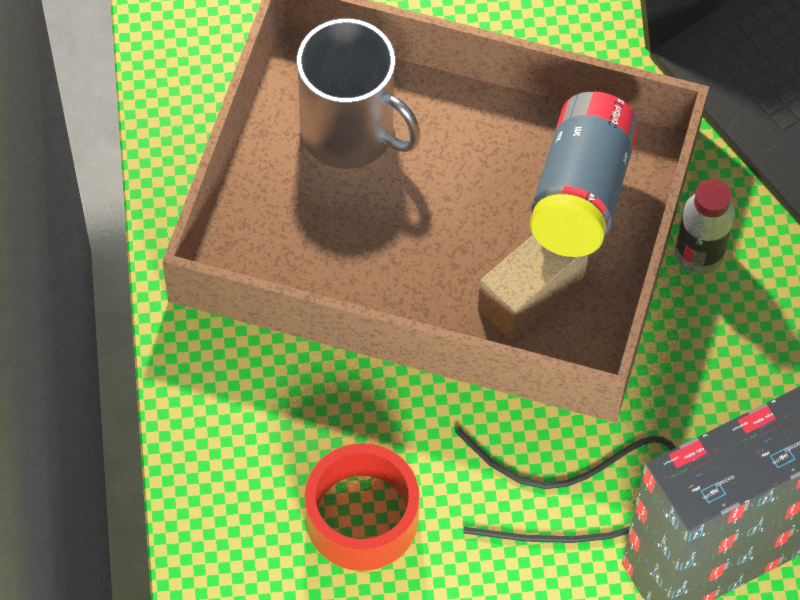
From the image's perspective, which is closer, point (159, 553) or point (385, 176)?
point (159, 553)

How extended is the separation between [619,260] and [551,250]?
100 mm

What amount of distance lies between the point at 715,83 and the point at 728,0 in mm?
89

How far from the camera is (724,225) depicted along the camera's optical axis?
2.230 m

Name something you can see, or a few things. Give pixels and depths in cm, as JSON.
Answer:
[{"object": "box", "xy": [527, 286], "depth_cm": 222.1}]

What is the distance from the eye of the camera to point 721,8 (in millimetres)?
2406

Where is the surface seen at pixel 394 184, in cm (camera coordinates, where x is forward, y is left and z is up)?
(232.9, 0.5, 10.2)

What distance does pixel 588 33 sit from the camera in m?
2.407

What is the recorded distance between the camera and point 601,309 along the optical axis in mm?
2276

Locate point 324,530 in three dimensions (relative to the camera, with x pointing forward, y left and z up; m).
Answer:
(2.132, 0.061, -0.186)

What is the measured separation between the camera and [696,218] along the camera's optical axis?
2.227 m

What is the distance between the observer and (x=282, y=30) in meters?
2.401

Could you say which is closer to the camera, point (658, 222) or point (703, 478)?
point (703, 478)

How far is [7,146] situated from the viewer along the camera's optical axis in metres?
2.211

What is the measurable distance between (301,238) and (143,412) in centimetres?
21.2

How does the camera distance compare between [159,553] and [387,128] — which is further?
[387,128]

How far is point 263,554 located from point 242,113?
1.350 ft

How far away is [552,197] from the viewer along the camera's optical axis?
7.179ft
